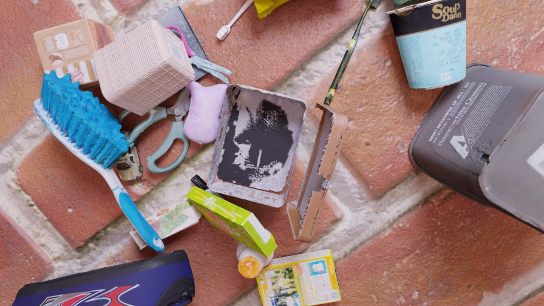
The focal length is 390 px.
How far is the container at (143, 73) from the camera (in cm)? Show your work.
Edge pixels: (101, 93), (183, 46)
Actual size parallel to the image plane ≈ 14.2 cm
Size in the image = √((183 − 101)² + (93 − 46)²) = 95 px
Distance from the camera = focal length × actual size ÷ size in the image = 390 × 14.2 ÷ 95 = 58.3 cm
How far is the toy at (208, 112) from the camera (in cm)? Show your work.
Edge pixels: (206, 86), (201, 144)
Actual size parallel to the image plane ≈ 9.6 cm
Size in the image = √((206 − 201)² + (144 − 86)²) = 58 px
Distance from the camera = focal length × actual size ÷ size in the image = 390 × 9.6 ÷ 58 = 64.6 cm
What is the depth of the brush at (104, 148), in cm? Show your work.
Edge pixels: (35, 100), (164, 249)
Actual size parallel to the image plane ≈ 31.0 cm
Size in the image = √((164 − 35)² + (249 − 100)²) = 197 px
Distance from the camera = focal length × actual size ÷ size in the image = 390 × 31.0 ÷ 197 = 61.4 cm
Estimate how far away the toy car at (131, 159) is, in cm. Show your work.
Edge pixels: (121, 131), (135, 180)
Actual size parallel to the image plane ≈ 8.8 cm
Size in the image = √((135 − 121)² + (180 − 131)²) = 51 px
Distance from the camera = focal length × actual size ÷ size in the image = 390 × 8.8 ÷ 51 = 67.3 cm
